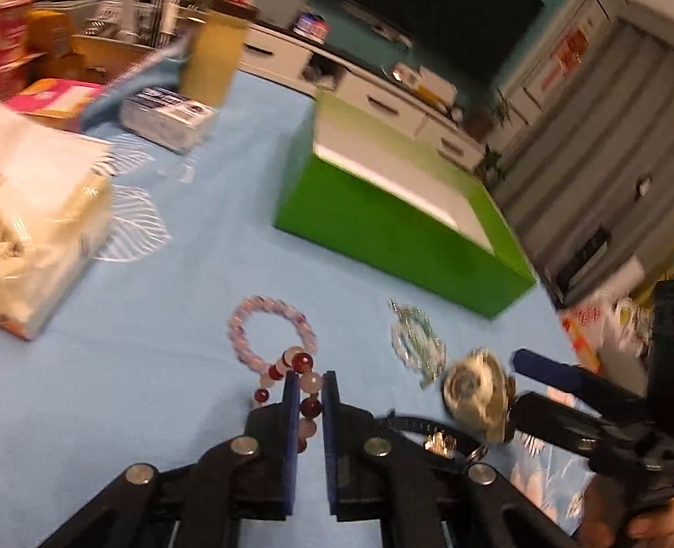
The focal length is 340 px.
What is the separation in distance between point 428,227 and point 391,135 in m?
0.200

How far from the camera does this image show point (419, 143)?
42.4 centimetres

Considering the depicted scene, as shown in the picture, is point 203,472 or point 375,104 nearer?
point 203,472

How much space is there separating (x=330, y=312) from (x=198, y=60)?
33.5 cm

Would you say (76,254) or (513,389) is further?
(513,389)

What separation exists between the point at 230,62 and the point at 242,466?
423 millimetres

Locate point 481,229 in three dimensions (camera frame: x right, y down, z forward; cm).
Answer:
(20.0, -6.3, 43.5)

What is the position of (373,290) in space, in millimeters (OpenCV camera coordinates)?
(31, 14, 286)

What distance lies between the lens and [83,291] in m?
0.151

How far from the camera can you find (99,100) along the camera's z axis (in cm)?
21.8

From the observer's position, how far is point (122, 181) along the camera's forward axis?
0.215 metres

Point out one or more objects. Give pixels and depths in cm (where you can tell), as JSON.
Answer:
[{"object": "blue tablecloth", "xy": [33, 414], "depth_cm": 9.8}, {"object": "red-and-white bead bracelet", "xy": [303, 386]}, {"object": "pink bead bracelet", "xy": [270, 331]}]

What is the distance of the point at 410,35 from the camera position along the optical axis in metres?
1.734

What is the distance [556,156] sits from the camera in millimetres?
2204

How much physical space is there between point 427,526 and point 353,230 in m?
0.245

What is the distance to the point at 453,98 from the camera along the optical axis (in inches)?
83.71

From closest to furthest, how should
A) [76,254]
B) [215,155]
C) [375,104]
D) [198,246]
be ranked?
[76,254] < [198,246] < [215,155] < [375,104]

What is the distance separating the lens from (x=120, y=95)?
238 millimetres
